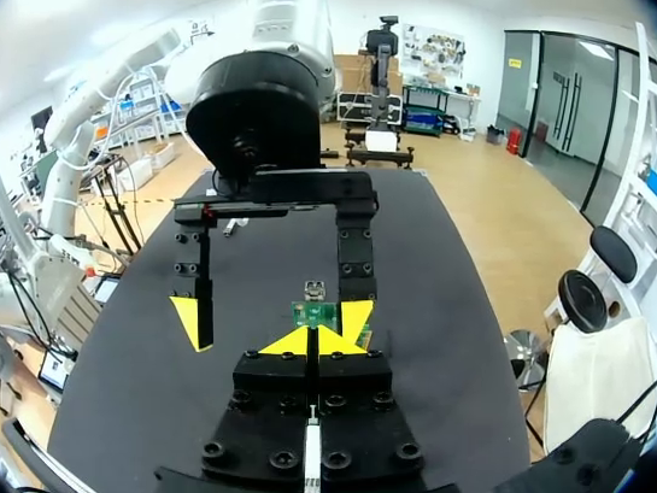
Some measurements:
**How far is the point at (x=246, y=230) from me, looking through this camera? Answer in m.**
about 0.493 m

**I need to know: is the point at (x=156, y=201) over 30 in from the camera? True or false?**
true

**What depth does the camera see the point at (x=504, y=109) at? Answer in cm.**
about 332.2 cm

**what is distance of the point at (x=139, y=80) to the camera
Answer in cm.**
about 292.7 cm

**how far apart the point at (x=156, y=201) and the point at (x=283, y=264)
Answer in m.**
about 2.374 m

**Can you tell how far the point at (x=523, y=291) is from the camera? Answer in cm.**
about 127.5 cm

